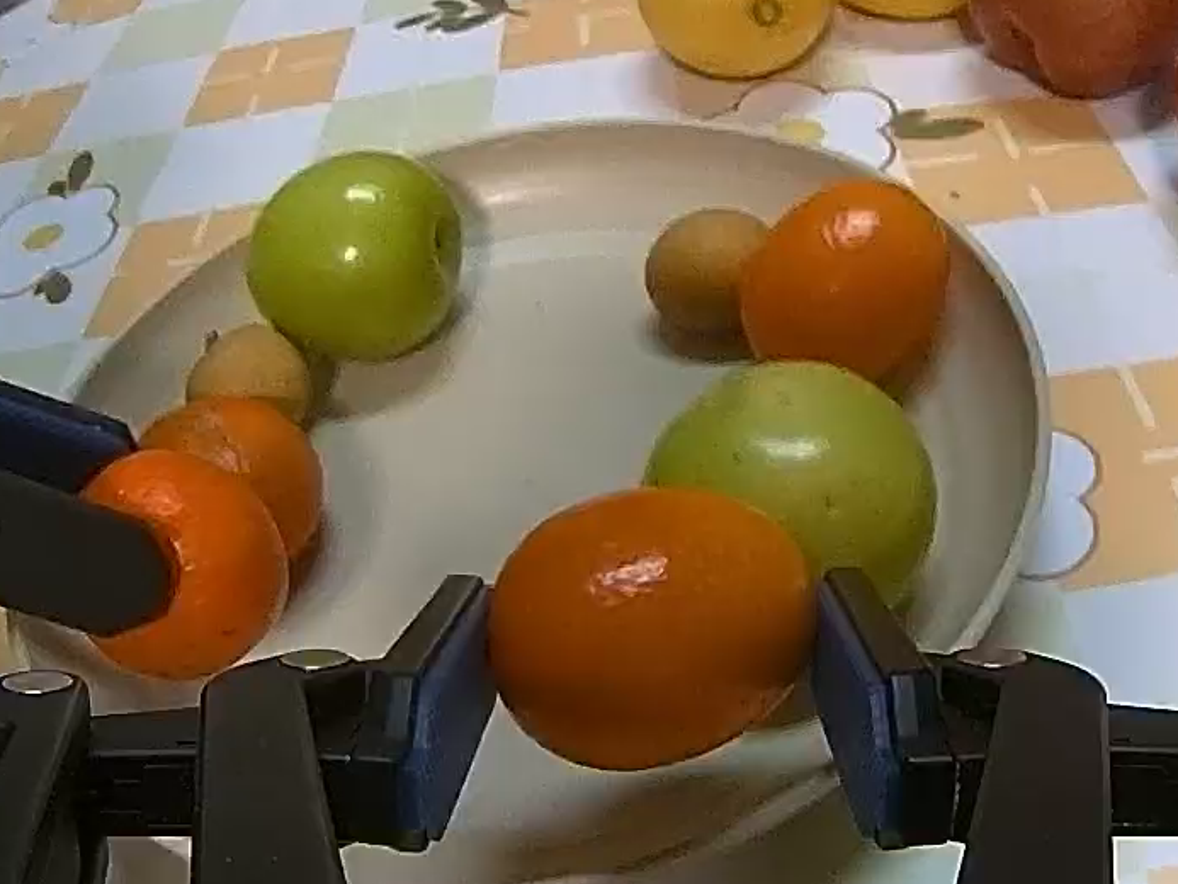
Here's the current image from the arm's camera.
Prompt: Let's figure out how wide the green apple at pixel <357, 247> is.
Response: about 47 mm

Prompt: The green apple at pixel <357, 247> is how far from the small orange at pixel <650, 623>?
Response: about 151 mm

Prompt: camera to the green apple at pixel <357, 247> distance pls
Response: about 262 mm

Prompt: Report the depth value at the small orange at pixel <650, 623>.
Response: about 132 mm

